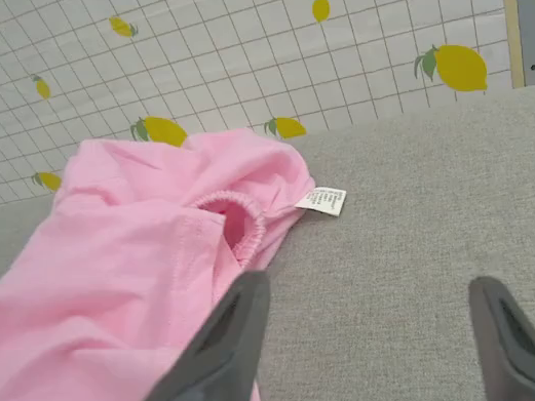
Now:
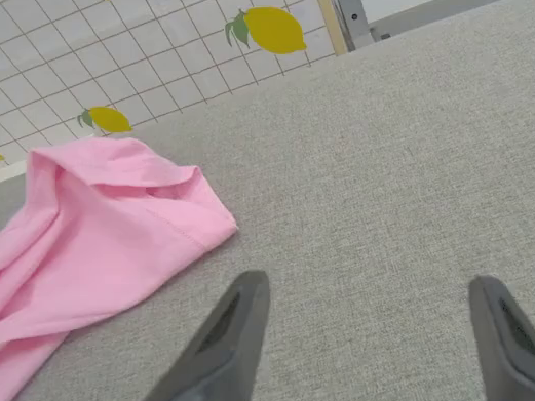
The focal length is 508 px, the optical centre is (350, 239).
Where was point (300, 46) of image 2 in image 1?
[481, 86]
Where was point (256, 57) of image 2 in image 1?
[436, 91]
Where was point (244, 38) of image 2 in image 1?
[430, 72]
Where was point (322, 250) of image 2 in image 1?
out of view
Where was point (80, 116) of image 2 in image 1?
[267, 123]
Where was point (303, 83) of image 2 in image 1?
out of view
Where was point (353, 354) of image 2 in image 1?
out of view
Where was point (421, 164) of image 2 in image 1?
out of view
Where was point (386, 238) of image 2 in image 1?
out of view
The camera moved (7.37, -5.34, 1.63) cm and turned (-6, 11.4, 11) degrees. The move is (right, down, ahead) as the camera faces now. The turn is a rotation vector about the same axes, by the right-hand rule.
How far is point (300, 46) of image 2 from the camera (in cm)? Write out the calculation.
In image 1: (481, 86)
Lens distortion: small
With the camera's turn undone = (481, 86) rotated by (6, -11.4, -11) degrees = (344, 18)
Disparity in x = 344 - 300 = 44 px
Pixels from centre = 344 - 350 = -6 px
Depth = (focal length * move right - pixels from centre * move ahead) / disparity = (508 * 7.37 - (-6) * 1.63) / 44 = (3743.96 - (-9.78)) / 44 = 3753.74 / 44 = 85.3 cm
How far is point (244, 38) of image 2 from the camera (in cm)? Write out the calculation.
In image 1: (430, 72)
Lens distortion: small
With the camera's turn undone = (430, 72) rotated by (6, -11.4, -11) degrees = (290, 9)
Disparity in x = 290 - 244 = 46 px
Pixels from centre = 290 - 350 = -60 px
Depth = (focal length * move right - pixels from centre * move ahead) / disparity = (508 * 7.37 - (-60) * 1.63) / 46 = (3743.96 - (-97.8)) / 46 = 3841.76 / 46 = 83.5 cm
